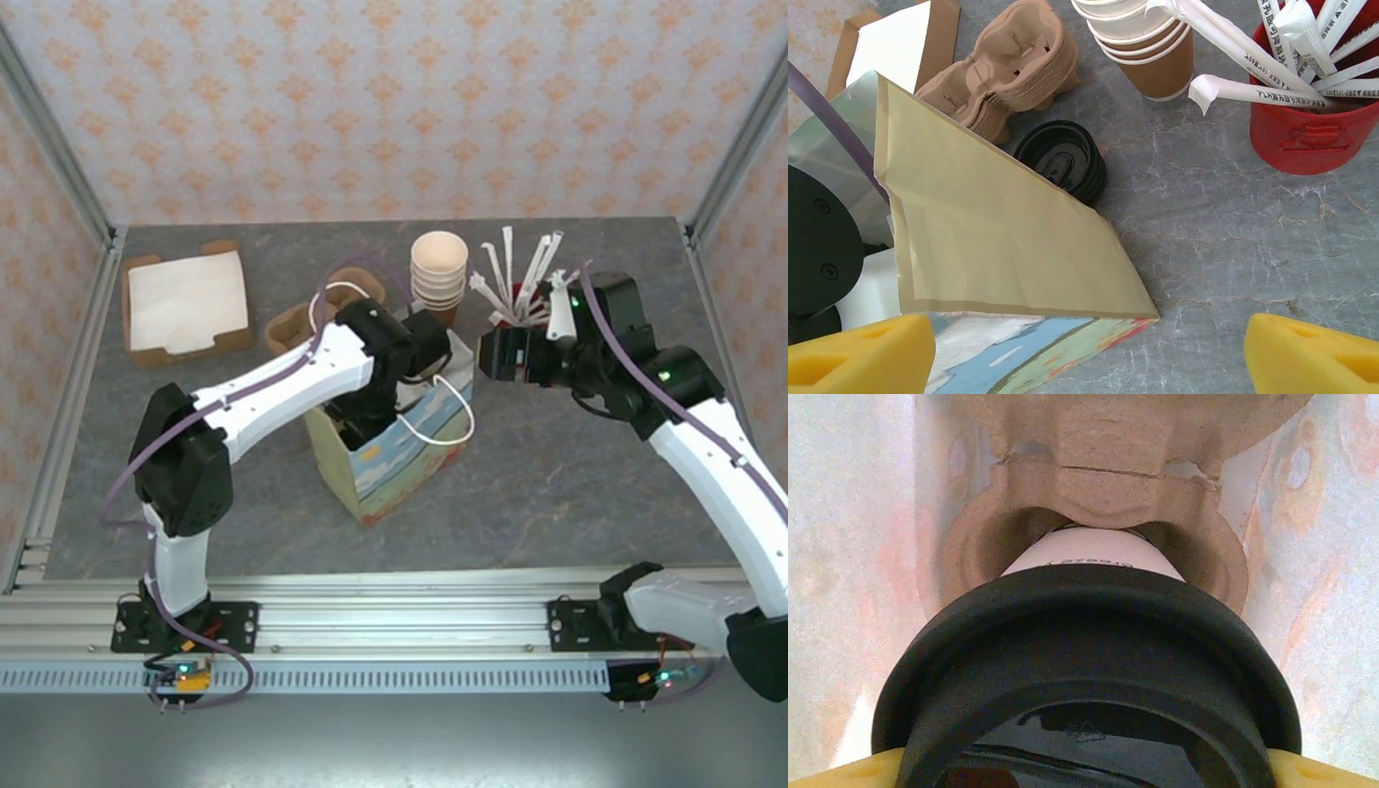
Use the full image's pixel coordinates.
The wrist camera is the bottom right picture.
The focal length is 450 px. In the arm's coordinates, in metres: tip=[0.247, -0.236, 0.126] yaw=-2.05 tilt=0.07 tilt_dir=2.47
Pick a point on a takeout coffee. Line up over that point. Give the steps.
Takeout coffee: pixel (1087, 709)
Spot straight below the gripper: (1087, 771)
Error right in the image ≈ 0.001 m
Error up in the image ≈ 0.026 m
Image right, in the arm's axes = (cos(yaw), sin(yaw)) = (cos(-2.05), sin(-2.05)) = (-0.461, -0.887)
Image up, in the arm's axes = (-sin(yaw), cos(yaw)) = (0.887, -0.461)
Move = error right × image right + error up × image up = 0.001 × (-0.461, -0.887) + 0.026 × (0.887, -0.461) = (0.023, -0.013) m
Goal = tip + move = (0.247, -0.236) + (0.023, -0.013) = (0.270, -0.249) m
Distance to move = √(0.023² + (-0.013)²) = 0.026 m
Already lined up (within 0.02 m)? 0.026 ≥ 0.02, so no
